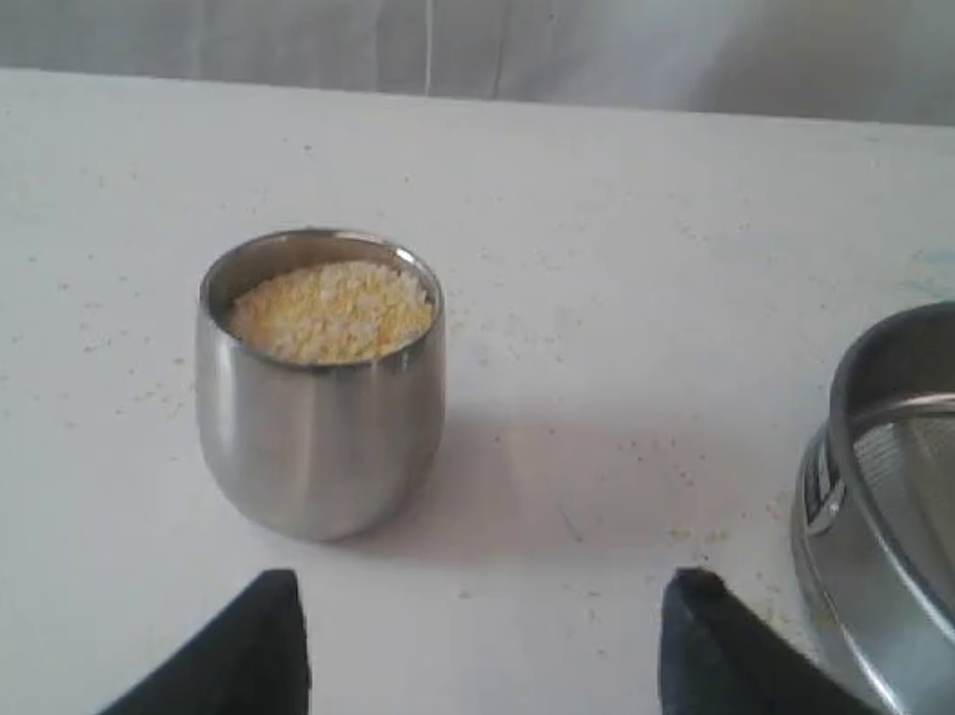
* **fingertip plane to the yellowish grains at pixel (333, 307):** 15 cm
* **measured fingertip distance to the small steel cup at pixel (320, 391):** 12 cm
* **wrist-cam TCP alignment to the yellowish grains at pixel (333, 307):** left by 4 cm / up by 0 cm
